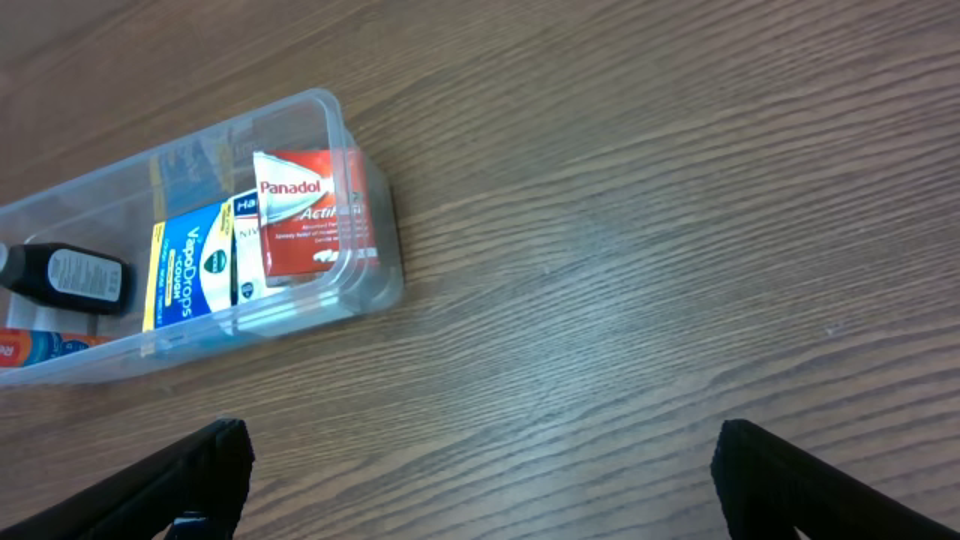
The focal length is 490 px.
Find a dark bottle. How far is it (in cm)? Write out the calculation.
Location: (78, 279)
Edges: (59, 306), (69, 245)
Size in pixels = √((69 - 59)² + (306 - 245)²) = 62 px
Real size ≈ 4.9 cm
Distance from the camera = focal length · real size / size in pixels = 490 · 4.9 / 62 = 38.7 cm
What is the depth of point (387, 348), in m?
0.353
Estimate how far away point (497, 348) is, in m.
0.330
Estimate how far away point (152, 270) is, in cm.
38.6
